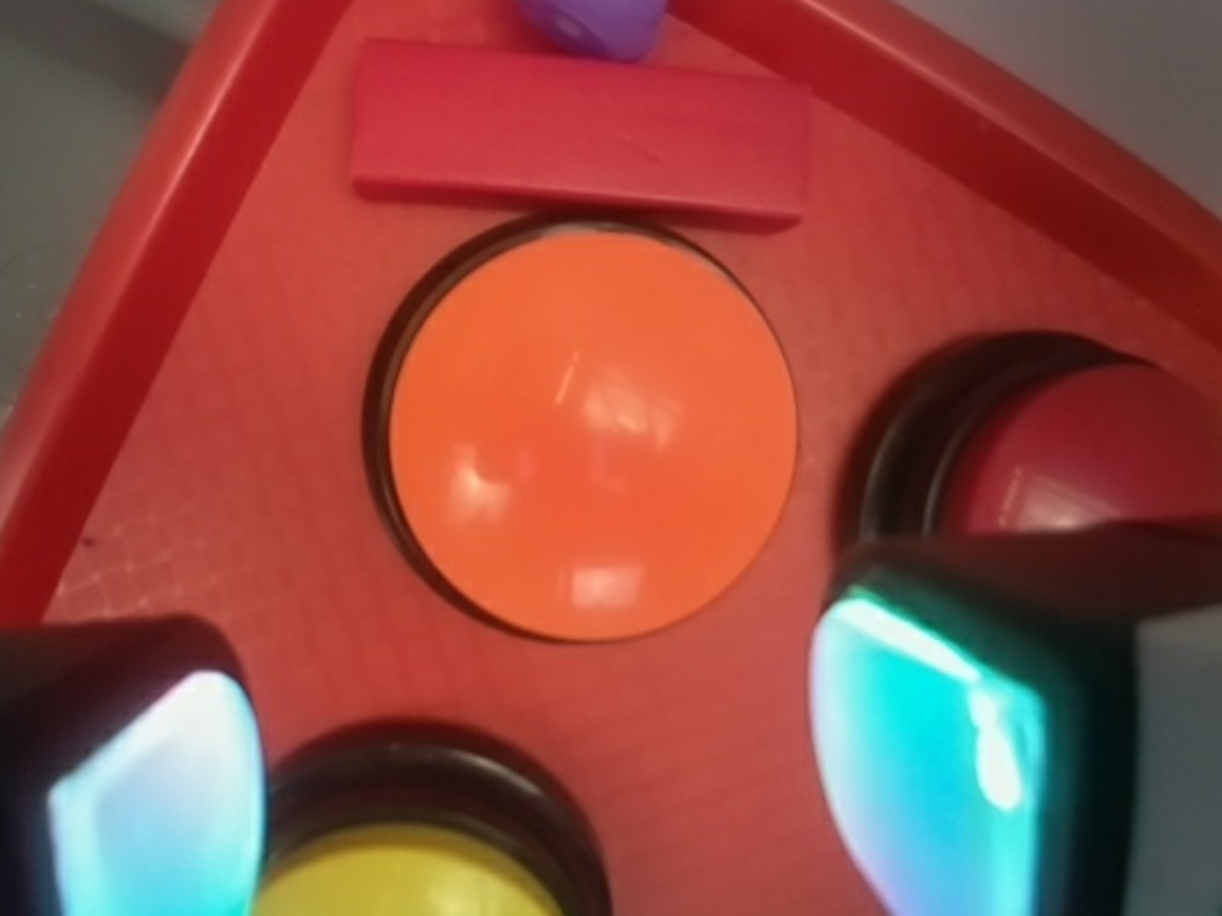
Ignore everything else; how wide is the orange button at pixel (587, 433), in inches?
Looks like 2.9 in.
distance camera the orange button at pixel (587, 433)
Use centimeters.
I'd estimate 12.4 cm.
